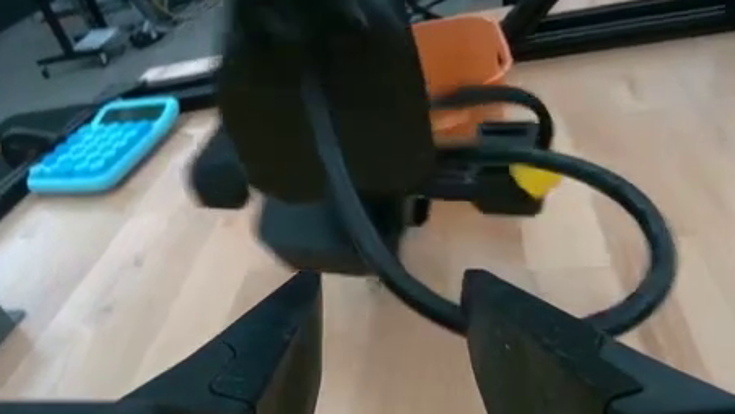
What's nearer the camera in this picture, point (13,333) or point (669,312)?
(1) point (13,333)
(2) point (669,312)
2
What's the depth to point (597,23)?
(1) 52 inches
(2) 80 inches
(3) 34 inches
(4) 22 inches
4
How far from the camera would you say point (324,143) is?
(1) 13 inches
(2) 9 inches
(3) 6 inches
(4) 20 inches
3
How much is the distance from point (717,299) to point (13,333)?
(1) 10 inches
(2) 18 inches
2
